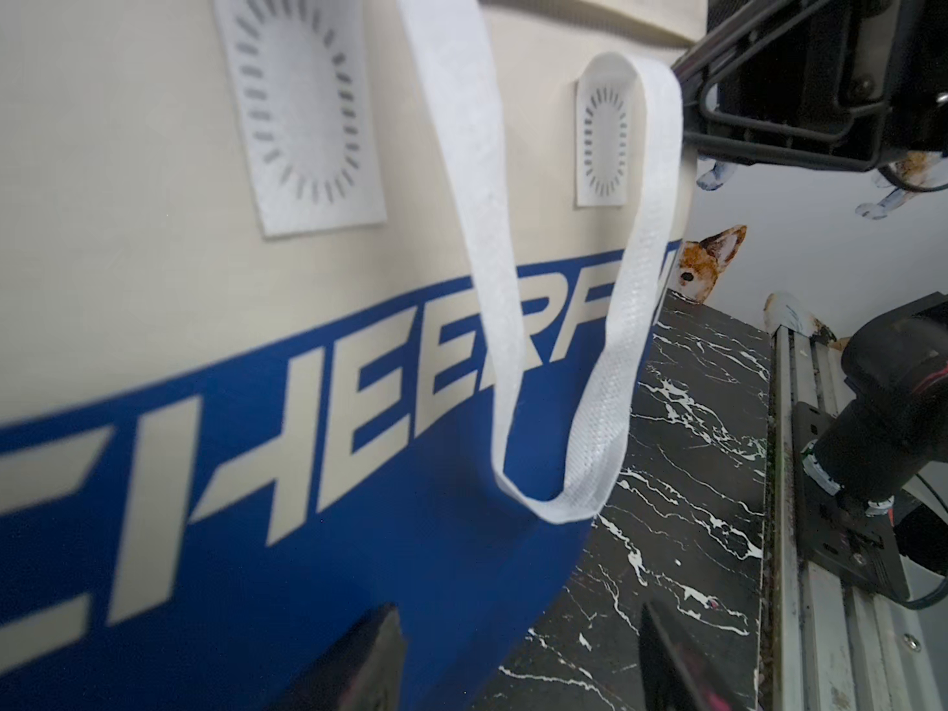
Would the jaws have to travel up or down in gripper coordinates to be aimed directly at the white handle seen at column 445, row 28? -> Move up.
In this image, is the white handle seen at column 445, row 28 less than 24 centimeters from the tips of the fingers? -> yes
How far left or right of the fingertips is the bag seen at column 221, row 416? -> Maybe 35 millimeters to the left.
